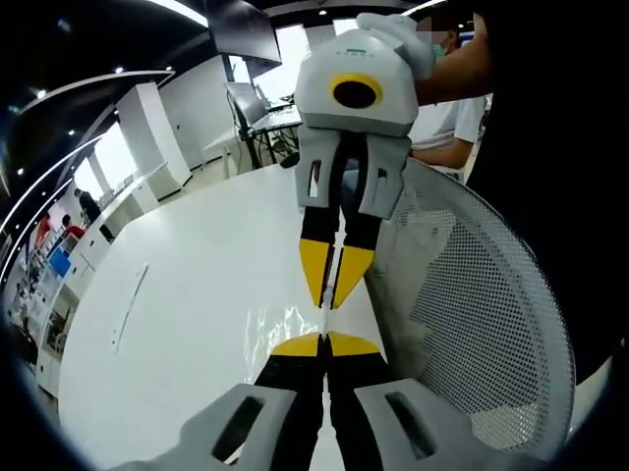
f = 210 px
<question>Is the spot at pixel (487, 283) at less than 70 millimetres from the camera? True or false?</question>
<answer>False.</answer>
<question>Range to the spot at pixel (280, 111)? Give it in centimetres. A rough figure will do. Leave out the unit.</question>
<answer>112</answer>
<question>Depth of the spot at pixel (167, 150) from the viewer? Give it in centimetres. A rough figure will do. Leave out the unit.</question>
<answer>303</answer>
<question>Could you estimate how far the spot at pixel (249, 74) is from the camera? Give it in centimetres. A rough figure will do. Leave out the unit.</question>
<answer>128</answer>
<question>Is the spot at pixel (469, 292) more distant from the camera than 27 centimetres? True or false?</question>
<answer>False.</answer>
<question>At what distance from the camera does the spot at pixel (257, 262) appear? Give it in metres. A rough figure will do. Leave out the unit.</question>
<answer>0.38</answer>
